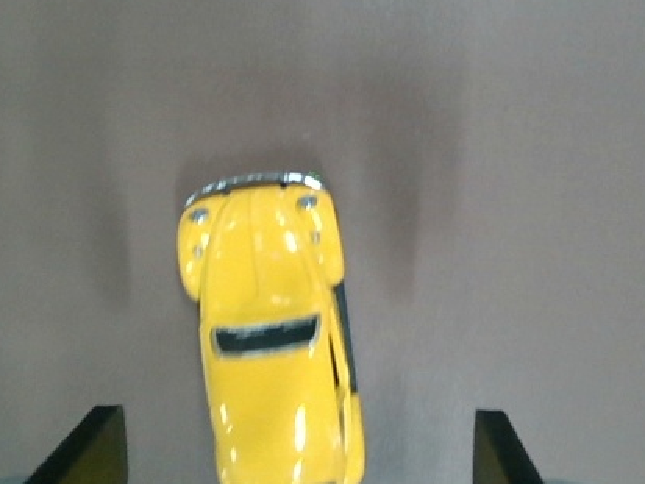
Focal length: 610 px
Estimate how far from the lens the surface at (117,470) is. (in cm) Looks like 15.3 cm.
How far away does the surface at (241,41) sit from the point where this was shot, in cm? I'd say 17.7 cm.
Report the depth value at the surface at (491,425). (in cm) Estimated at 13.9 cm.
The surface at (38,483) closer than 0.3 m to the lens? Yes.
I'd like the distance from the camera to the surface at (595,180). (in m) 0.190 m.
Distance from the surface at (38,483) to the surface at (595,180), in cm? They're about 17.2 cm apart.
